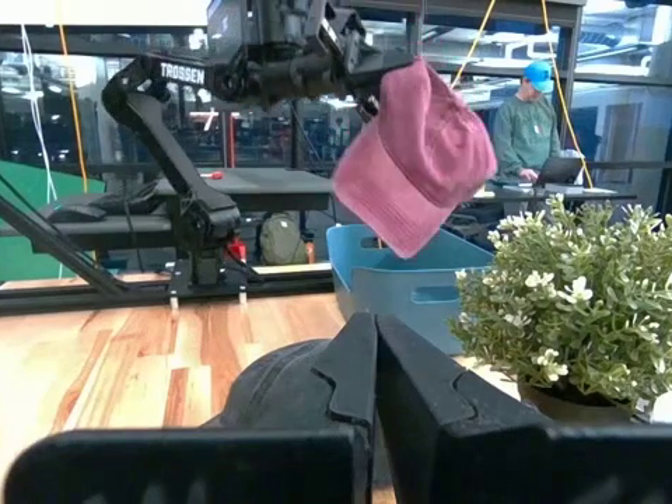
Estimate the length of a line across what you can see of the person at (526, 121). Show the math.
True span ≈ 42.1 cm
Opposite edges: (492, 126), (554, 118)
Apparent span = √((554 − 492)² + (126 − 118)²) = 63 px
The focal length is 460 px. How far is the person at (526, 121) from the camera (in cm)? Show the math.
Depth = focal length × true span / apparent span = 460 × 42.1 / 63 = 307.4 cm
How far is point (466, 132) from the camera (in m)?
0.533
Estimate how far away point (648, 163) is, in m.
3.839
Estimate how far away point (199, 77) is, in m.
0.663
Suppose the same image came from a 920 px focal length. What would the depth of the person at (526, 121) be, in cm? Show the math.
Depth = focal length × true span / apparent span = 920 × 42.1 / 63 = 614.8 cm
